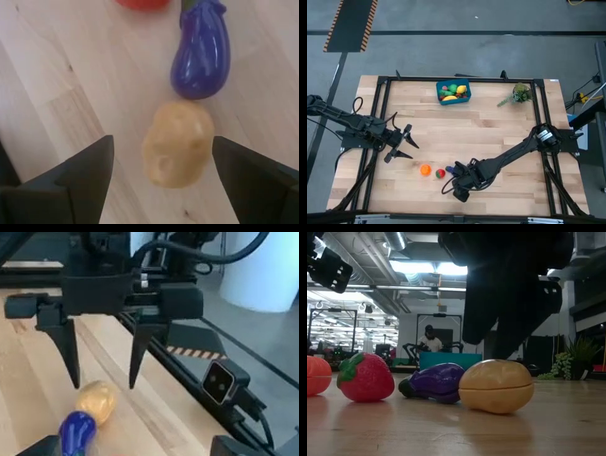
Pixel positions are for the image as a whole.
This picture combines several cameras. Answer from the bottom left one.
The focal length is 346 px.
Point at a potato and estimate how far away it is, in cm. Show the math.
Position in the image: (96, 399)
Opposite edges: (83, 388), (113, 410)
Apparent size = √((113 - 83)² + (410 - 388)²) = 37 px
Physical size ≈ 4.0 cm
Depth = focal length × physical size / apparent size = 346 × 4.0 / 37 = 37.4 cm
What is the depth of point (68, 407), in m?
0.40
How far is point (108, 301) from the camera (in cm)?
26.8
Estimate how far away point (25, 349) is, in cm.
49.6
